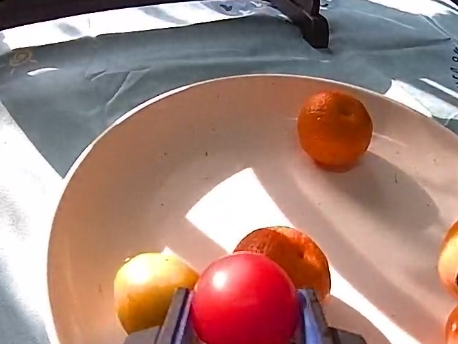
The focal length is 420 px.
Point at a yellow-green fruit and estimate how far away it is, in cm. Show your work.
Pixel: (146, 283)
Endpoints: (119, 321), (175, 255)
Span in the image = sqrt((175 - 119)^2 + (321 - 255)^2) = 87 px
Physical span ≈ 3.3 cm
Depth = focal length * physical span / span in the image = 420 * 3.3 / 87 = 15.9 cm
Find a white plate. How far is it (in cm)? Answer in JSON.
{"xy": [207, 163], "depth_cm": 24.3}
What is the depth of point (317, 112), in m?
0.23
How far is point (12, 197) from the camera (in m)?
0.22
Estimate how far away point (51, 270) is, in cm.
15.6
